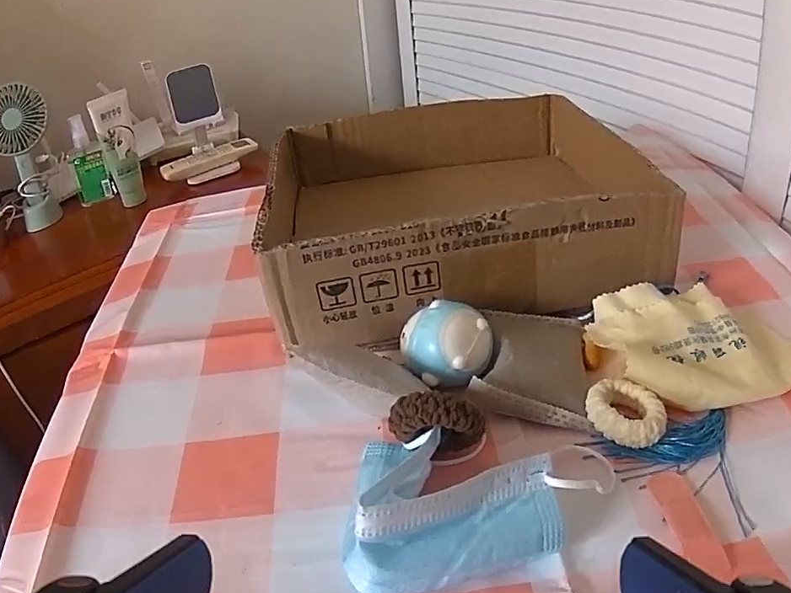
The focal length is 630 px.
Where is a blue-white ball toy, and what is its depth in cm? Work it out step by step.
Pixel: (448, 342)
Edge pixels: (400, 336), (492, 351)
Size in pixels = √((492 - 400)² + (351 - 336)²) = 93 px
Actual size ≈ 4.8 cm
Depth = focal length × actual size / size in pixels = 630 × 4.8 / 93 = 32.5 cm
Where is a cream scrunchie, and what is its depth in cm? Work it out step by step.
Pixel: (625, 412)
Edge pixels: (587, 393), (665, 433)
Size in pixels = √((665 - 587)² + (433 - 393)²) = 88 px
Actual size ≈ 4.3 cm
Depth = focal length × actual size / size in pixels = 630 × 4.3 / 88 = 30.8 cm
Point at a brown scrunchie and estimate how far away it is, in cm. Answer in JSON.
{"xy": [435, 414], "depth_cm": 26.5}
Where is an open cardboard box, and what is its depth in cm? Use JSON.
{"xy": [476, 249], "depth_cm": 33.5}
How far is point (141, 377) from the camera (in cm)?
36.9
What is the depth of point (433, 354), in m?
0.31
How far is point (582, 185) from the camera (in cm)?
48.6
